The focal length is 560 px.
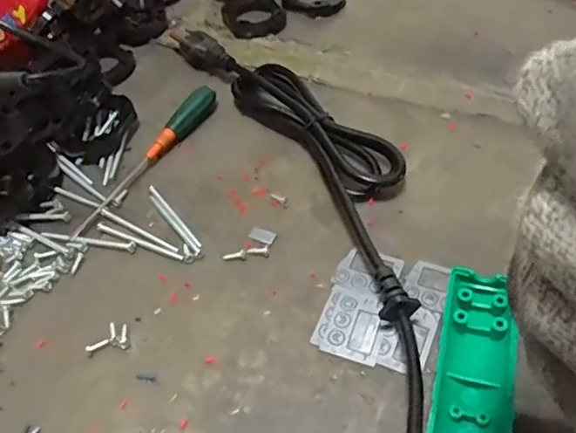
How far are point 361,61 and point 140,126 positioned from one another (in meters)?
0.179

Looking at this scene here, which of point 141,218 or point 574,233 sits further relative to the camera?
point 141,218

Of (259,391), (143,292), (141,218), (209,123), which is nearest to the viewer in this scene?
(259,391)

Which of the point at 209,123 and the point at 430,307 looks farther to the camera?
the point at 209,123

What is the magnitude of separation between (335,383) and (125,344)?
0.112m

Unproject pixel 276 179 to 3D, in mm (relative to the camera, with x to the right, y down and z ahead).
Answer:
(-7, -24, 372)

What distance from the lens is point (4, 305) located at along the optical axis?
31.7 cm

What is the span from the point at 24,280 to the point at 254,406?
0.157 m

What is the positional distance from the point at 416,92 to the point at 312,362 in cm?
22.6

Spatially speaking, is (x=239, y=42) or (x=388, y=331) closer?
(x=388, y=331)

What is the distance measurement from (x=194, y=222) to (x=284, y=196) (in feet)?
0.192

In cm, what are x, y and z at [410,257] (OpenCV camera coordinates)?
(7.0, 2.4, 32.2)

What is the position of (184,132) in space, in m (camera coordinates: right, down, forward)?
(-0.073, -0.059, 0.398)

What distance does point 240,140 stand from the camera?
0.401 m

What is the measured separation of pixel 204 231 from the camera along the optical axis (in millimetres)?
347

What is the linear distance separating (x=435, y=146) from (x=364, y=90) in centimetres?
7.8

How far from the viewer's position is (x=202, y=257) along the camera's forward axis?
334mm

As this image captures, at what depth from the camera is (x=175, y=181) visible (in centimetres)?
37.4

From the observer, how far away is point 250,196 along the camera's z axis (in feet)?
1.187

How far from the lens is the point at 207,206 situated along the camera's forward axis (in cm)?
35.9

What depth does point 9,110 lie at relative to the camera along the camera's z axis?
376 mm

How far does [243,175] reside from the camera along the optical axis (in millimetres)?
377

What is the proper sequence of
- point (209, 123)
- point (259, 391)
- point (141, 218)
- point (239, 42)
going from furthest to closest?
point (239, 42)
point (209, 123)
point (141, 218)
point (259, 391)
